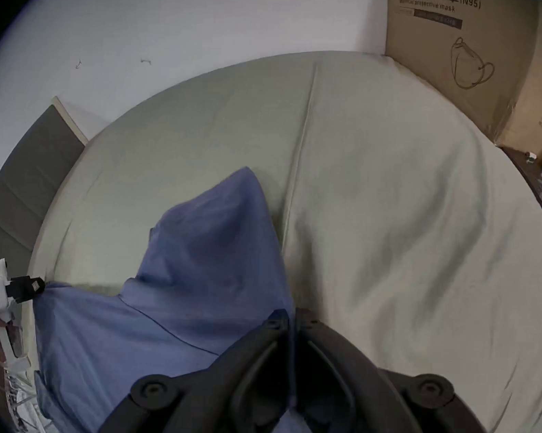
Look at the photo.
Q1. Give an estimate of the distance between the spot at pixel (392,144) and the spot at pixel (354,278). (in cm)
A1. 17.7 centimeters

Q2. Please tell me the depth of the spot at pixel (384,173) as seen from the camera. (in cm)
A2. 18.1 centimeters

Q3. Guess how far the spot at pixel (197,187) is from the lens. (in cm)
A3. 22.7 centimeters

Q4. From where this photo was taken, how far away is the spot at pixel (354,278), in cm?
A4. 13.5 centimeters

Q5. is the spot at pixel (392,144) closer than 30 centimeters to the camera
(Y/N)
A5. Y

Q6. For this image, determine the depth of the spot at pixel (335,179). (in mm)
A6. 189 millimeters

